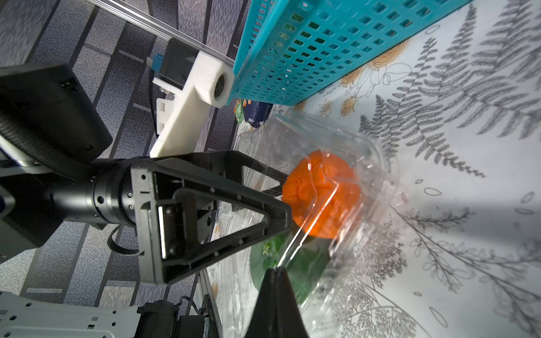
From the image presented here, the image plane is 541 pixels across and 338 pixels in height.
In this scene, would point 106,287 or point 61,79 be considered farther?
point 106,287

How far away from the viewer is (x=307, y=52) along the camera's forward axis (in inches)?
6.78

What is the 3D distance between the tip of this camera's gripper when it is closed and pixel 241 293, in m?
0.265

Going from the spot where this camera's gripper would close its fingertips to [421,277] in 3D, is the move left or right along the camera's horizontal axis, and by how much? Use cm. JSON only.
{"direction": "right", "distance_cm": 8.3}

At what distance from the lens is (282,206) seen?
0.377ft

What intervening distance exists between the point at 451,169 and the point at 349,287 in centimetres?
10.0

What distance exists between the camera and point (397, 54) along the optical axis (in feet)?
0.516

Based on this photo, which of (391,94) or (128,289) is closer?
(391,94)

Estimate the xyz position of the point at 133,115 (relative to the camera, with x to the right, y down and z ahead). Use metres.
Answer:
(-0.462, -0.168, 0.627)

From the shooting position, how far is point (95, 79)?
0.584 metres

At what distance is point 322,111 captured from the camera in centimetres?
23.7

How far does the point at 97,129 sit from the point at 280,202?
154mm

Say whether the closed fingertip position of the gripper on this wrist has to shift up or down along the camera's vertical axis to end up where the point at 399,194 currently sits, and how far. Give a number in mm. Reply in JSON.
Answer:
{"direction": "up", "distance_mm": 35}

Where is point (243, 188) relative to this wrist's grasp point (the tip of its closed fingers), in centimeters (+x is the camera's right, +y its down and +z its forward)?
(-1.8, -4.0, 1.9)

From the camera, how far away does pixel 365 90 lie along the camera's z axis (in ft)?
0.592

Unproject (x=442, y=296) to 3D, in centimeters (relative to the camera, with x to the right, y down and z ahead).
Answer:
(8.6, 6.0, 9.6)

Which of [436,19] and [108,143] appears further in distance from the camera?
[108,143]

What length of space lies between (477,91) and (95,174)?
10.62 inches

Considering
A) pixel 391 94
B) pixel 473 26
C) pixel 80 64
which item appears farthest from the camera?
pixel 80 64

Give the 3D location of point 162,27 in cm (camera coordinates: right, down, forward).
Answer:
(-37.4, -45.1, 63.8)

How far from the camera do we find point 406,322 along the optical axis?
0.106m

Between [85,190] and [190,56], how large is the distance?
0.439 feet

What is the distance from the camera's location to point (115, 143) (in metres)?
0.603

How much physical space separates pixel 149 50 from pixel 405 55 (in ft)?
2.583

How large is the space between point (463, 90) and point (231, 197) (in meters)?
0.148

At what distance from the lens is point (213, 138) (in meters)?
0.767

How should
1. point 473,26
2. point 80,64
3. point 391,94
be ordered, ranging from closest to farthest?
point 473,26, point 391,94, point 80,64
